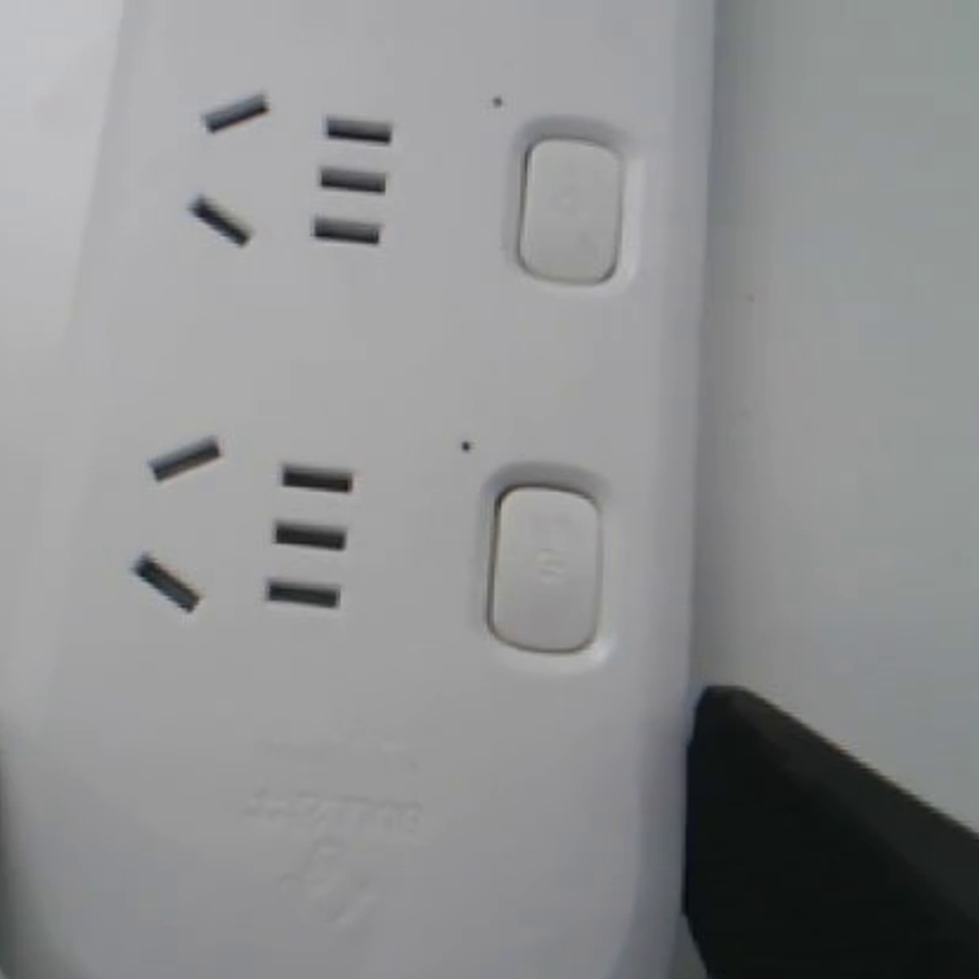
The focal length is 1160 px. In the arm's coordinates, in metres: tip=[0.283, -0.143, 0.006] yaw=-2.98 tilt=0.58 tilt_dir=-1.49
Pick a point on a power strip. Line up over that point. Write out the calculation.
Power strip: pixel (377, 736)
Going straight down, the gripper lands at: (341, 825)
Offset right in the picture ≈ 0.002 m
Offset up in the picture ≈ 0.009 m
Picture right, in the arm's axes = (cos(yaw), sin(yaw)) = (cos(-2.98), sin(-2.98)) = (-0.987, -0.161)
Picture up, in the arm's axes = (-sin(yaw), cos(yaw)) = (0.161, -0.987)
Move = offset right × picture right + offset up × picture up = 0.002 × (-0.987, -0.161) + 0.009 × (0.161, -0.987) = (-0.001, -0.009) m
New position = tip + move = (0.283, -0.143) + (-0.001, -0.009) = (0.282, -0.152) m
Length of the move = √((-0.001)² + (-0.009)²) = 0.009 m
Lined up to begin with (within 0.02 m)? 0.009 < 0.02, so yes
